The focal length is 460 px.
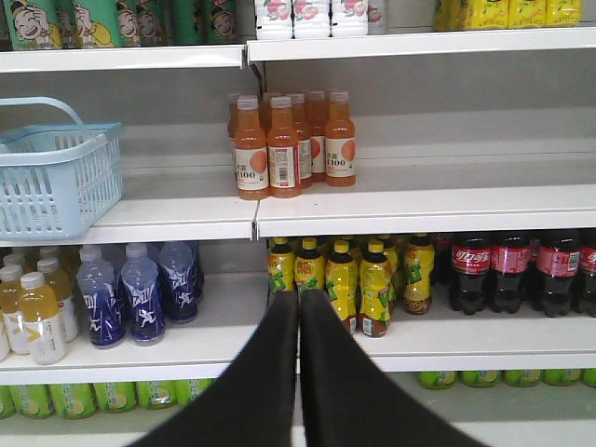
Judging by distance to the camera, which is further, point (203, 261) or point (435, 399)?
point (203, 261)

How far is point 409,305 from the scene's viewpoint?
3.404ft

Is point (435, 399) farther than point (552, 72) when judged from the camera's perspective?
Yes

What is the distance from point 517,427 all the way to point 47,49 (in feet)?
3.974

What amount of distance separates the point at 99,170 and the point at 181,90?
1.122 feet

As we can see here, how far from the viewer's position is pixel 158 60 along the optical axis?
720mm

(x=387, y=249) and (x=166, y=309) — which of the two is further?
(x=166, y=309)

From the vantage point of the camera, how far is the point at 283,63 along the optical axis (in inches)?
42.20

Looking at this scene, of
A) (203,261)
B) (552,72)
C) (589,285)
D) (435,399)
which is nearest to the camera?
(589,285)

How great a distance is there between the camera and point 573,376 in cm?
114.5

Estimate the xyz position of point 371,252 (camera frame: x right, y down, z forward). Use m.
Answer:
(0.152, 0.087, 0.929)

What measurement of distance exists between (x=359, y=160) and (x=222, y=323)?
0.508 meters

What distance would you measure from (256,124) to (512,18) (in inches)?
19.01

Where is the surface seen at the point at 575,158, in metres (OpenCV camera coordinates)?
(0.670, -0.123, 1.109)

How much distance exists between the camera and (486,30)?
0.713 meters

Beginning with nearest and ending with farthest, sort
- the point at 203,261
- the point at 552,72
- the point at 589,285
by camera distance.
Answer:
1. the point at 589,285
2. the point at 552,72
3. the point at 203,261

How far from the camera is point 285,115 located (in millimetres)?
888

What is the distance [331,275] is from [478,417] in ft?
1.702

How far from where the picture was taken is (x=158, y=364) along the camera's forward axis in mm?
926

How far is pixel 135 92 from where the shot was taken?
1.087 m

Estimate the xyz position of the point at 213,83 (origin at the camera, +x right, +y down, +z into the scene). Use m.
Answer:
(-0.192, -0.298, 1.084)

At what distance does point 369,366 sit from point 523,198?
2.921 ft

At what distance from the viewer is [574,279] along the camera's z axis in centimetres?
100.6
